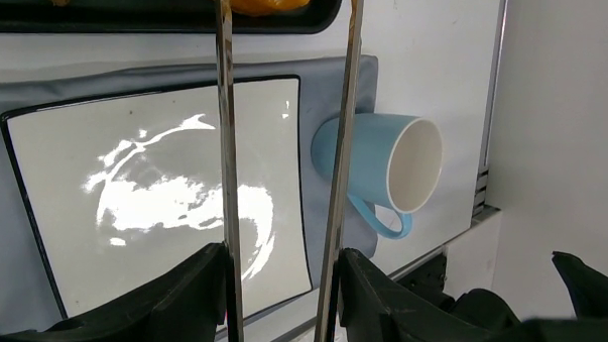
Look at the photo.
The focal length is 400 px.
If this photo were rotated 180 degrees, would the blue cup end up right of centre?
no

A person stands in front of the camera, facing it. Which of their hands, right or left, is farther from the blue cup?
right

